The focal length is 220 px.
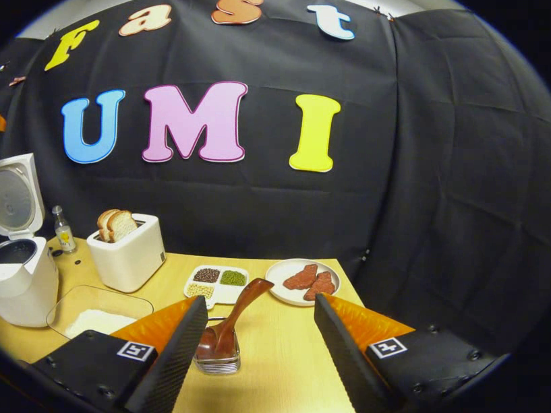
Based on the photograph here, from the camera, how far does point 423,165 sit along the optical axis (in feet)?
2.155

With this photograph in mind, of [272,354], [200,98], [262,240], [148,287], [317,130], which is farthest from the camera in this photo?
[262,240]

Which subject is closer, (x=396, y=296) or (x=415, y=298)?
(x=415, y=298)

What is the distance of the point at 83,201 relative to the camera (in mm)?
612

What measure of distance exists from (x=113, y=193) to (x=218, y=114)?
1.671 ft

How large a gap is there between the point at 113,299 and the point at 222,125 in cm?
67.1

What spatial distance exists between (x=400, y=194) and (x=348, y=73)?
58.1cm

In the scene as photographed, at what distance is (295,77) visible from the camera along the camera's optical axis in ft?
2.053

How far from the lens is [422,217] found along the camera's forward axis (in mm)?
668

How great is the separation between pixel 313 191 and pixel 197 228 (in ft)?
1.470

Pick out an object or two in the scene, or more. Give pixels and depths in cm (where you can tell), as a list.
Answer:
- tabletop (285,372)
- plate (282,273): 59.7 cm
- small bottle (62,228)
- holder (218,364)
- toaster (128,259): 41.6 cm

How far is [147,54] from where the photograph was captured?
0.482 meters

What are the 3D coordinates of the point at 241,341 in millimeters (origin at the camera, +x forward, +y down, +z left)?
(346, 307, 62)

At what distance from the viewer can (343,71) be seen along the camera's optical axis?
2.112 ft

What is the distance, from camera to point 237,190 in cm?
72.0

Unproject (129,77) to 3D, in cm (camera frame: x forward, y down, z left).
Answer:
(50.3, -53.5, 51.9)

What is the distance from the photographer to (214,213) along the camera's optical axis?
73.2 centimetres

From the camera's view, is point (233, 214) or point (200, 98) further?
point (233, 214)
